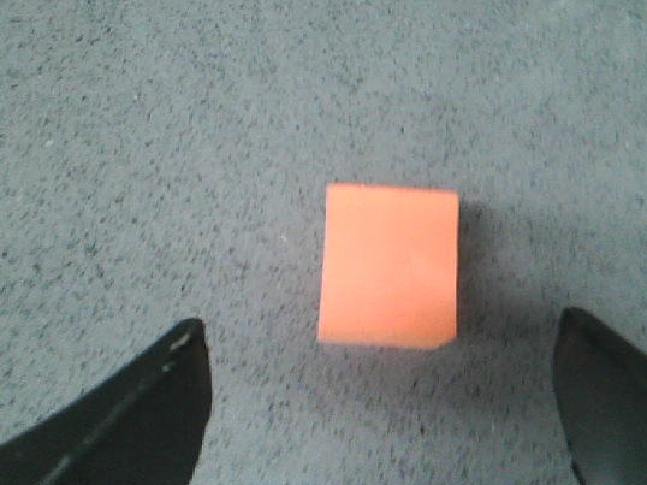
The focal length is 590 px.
The distance separating the orange cube from the fingertips is 132 mm.
